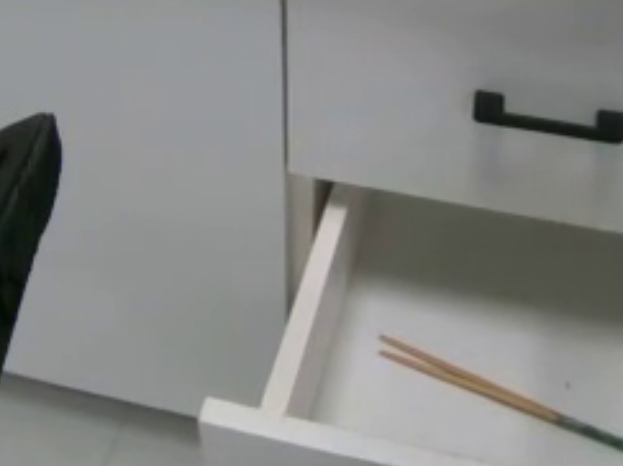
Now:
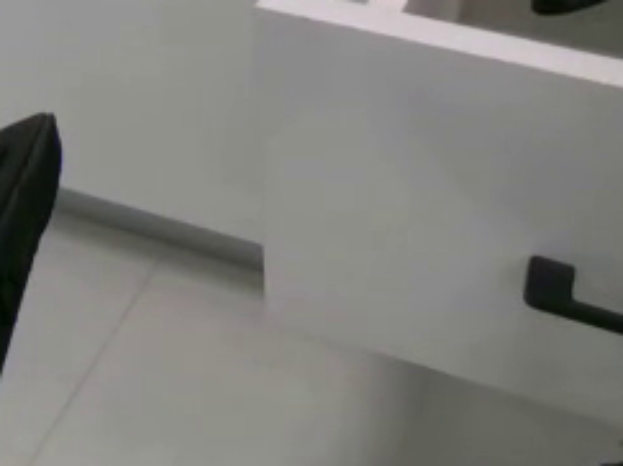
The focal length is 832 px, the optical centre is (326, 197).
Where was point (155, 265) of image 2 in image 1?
[118, 427]
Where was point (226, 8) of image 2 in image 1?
[167, 275]
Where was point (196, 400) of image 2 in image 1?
out of view
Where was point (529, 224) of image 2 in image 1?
out of view
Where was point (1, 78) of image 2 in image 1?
out of view
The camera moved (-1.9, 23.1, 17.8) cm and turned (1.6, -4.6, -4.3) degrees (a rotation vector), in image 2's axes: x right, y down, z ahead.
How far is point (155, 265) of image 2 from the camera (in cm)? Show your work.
In image 1: (118, 427)
Lens distortion: small
Without the rotation = (118, 427) rotated by (-1.6, 4.6, 4.3) degrees = (169, 434)
Parallax in y = 434 - 265 = 169 px
Pixels from centre = 434 - 197 = 237 px
Depth = (focal length * move down - pixels from centre * move ahead) / parallax = (832 * 23.1 - 237 * 17.8) / 169 = (19219.2 - 4218.6) / 169 = 15000.6 / 169 = 88.8 cm
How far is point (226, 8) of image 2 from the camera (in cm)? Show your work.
In image 1: (167, 275)
Lens distortion: small
Without the rotation = (167, 275) rotated by (-1.6, 4.6, 4.3) degrees = (229, 288)
Parallax in y = 288 - 8 = 280 px
Pixels from centre = 288 - 197 = 91 px
Depth = (focal length * move down - pixels from centre * move ahead) / parallax = (832 * 23.1 - 91 * 17.8) / 280 = (19219.2 - 1619.8) / 280 = 17599.4 / 280 = 62.9 cm
